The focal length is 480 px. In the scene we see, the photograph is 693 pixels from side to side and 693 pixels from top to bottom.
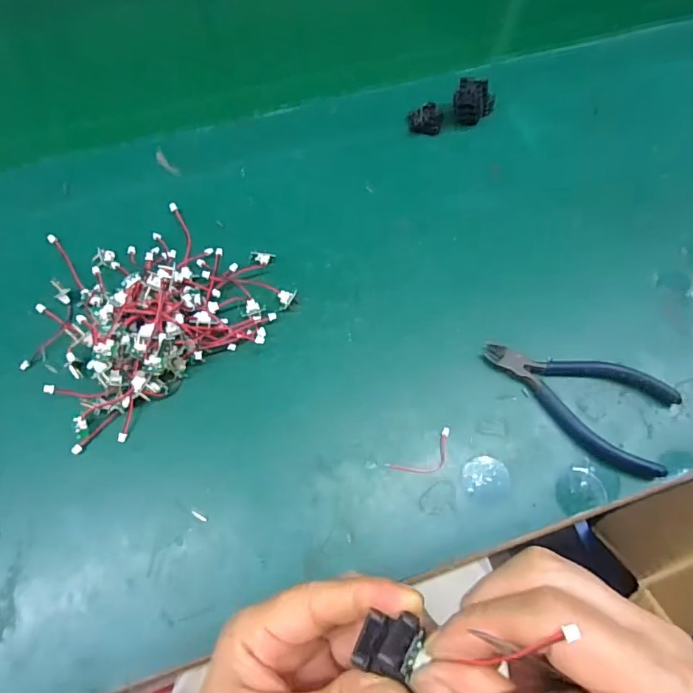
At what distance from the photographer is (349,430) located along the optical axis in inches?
11.48

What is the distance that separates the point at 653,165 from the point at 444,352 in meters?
0.239

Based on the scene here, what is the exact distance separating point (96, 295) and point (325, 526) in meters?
0.204

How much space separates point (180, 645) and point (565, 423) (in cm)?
24.8

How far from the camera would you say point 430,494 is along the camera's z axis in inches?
11.00

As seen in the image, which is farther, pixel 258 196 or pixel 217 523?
pixel 258 196

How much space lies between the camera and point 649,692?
0.466ft

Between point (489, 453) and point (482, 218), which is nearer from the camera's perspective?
point (489, 453)

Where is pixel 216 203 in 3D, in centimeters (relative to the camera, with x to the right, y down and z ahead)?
(-9.5, -10.4, 35.2)

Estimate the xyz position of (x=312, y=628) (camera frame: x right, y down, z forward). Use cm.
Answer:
(-1.4, 11.3, 19.5)

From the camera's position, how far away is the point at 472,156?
38.1cm

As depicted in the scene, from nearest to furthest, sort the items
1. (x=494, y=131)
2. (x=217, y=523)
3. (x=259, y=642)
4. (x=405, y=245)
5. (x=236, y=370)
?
(x=259, y=642), (x=217, y=523), (x=236, y=370), (x=405, y=245), (x=494, y=131)

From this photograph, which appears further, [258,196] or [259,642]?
[258,196]

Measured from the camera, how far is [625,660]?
0.145 meters

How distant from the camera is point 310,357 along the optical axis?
31.0cm

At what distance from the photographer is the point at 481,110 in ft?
1.236

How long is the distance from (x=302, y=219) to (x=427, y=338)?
0.127 metres

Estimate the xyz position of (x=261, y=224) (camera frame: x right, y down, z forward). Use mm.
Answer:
(-62, -88, 349)

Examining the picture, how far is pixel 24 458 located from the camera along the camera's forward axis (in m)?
0.280

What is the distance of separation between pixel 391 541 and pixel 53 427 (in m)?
0.208

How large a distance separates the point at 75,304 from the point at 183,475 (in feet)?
0.444

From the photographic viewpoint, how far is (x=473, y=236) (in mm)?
347

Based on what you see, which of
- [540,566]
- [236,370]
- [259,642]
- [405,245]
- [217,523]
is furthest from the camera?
[405,245]
